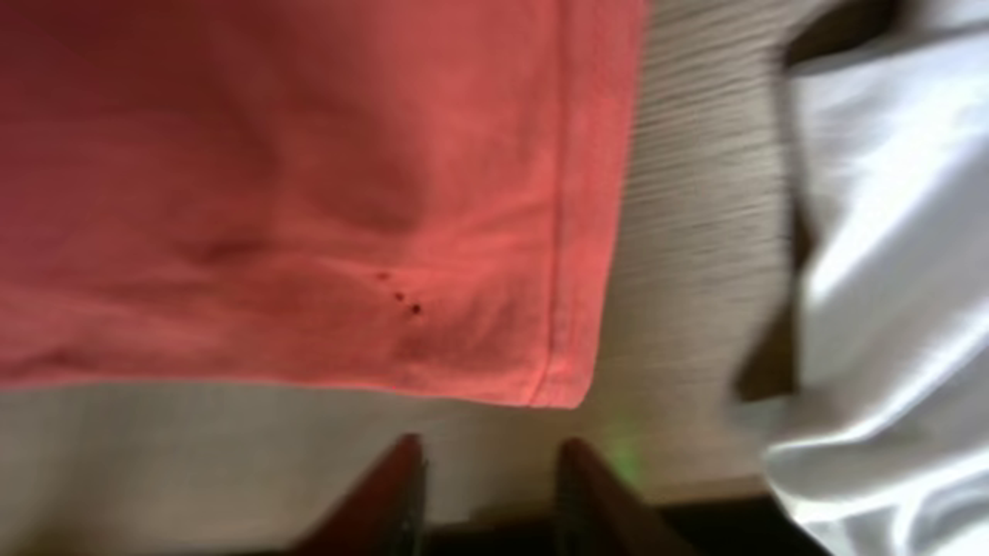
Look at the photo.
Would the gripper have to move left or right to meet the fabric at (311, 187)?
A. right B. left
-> B
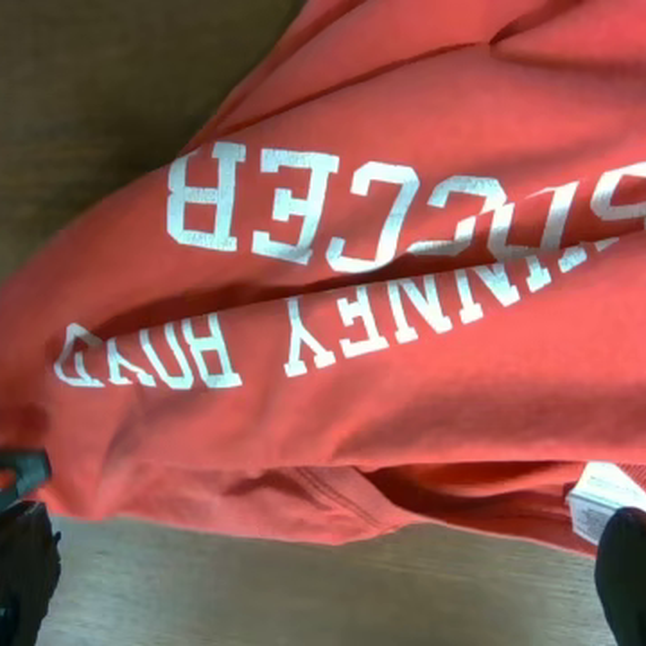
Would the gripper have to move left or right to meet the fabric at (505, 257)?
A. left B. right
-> B
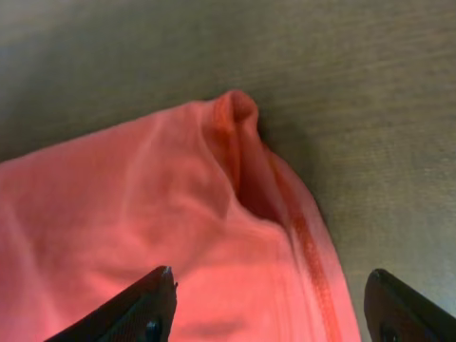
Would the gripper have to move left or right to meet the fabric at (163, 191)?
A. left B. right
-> A
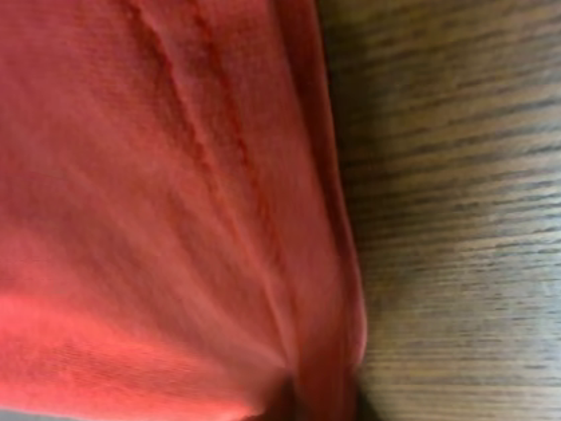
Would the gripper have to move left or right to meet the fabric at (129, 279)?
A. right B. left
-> B
